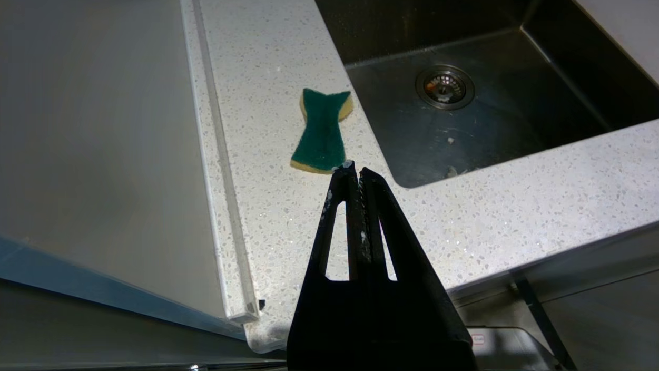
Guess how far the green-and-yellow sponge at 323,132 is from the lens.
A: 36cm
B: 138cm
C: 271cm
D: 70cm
A
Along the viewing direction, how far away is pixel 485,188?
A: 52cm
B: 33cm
B
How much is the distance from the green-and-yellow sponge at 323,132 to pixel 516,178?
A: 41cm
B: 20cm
B
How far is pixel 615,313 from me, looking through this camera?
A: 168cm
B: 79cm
B
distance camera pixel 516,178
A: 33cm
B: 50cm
A
